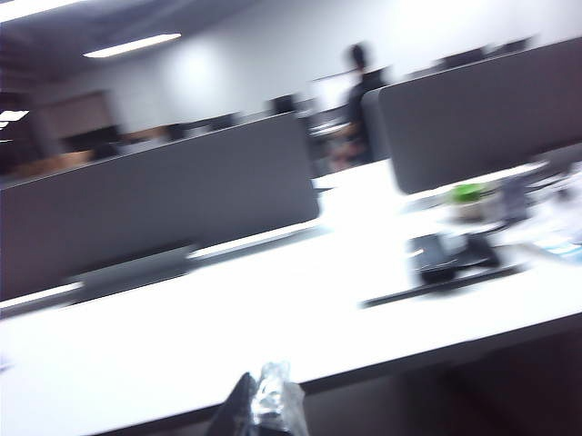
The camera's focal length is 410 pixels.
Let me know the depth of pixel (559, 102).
127.0 cm from the camera.
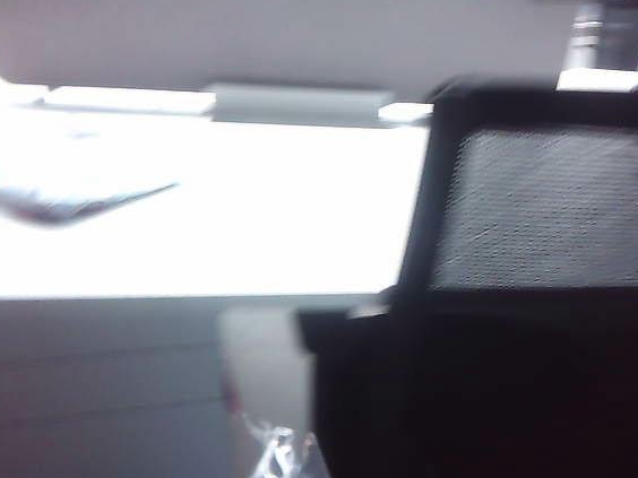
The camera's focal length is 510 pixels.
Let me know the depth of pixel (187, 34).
105.3 cm from the camera.
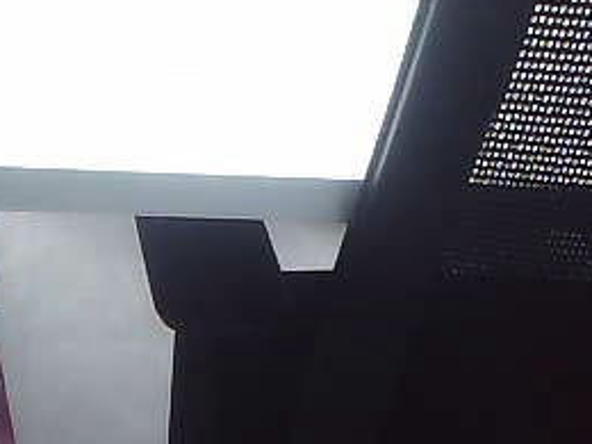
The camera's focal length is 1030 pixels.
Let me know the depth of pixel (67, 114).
52.2 cm from the camera.
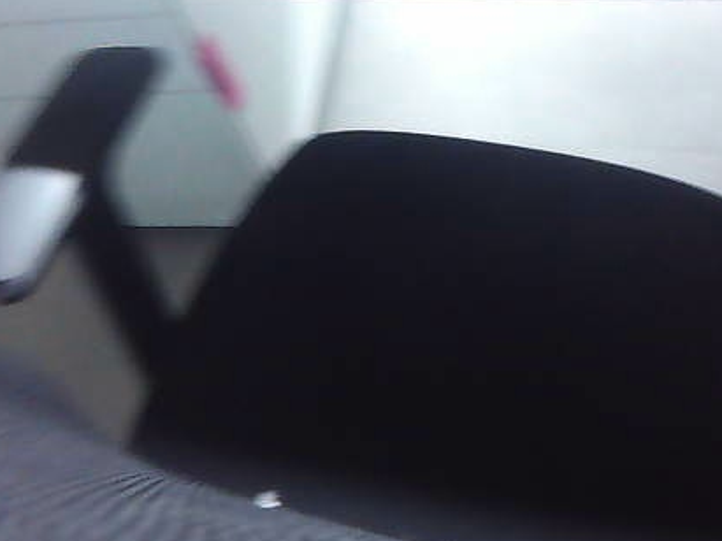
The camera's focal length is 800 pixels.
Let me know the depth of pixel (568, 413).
58.6 cm from the camera.
